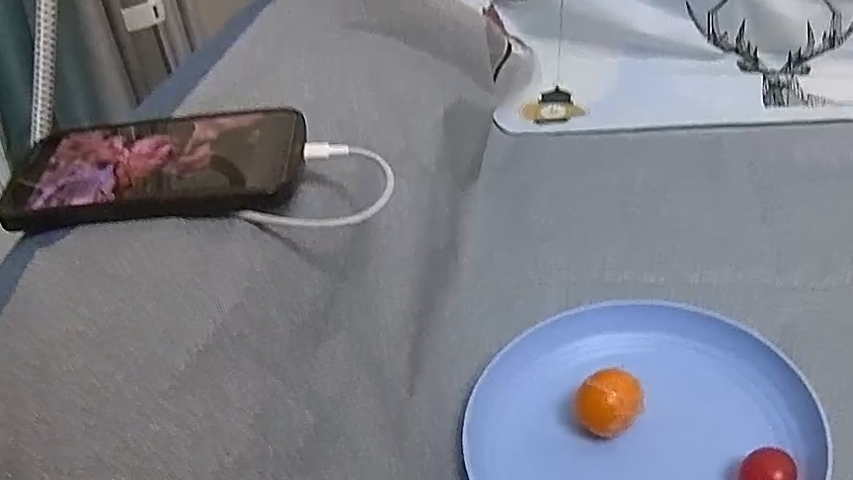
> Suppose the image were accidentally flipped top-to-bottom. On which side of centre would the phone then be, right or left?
left
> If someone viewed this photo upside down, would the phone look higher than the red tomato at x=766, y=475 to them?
no
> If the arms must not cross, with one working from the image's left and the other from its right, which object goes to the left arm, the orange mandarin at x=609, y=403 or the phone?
the phone
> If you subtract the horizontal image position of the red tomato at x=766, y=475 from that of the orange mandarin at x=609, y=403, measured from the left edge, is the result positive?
no
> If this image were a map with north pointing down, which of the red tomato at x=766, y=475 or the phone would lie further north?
the red tomato
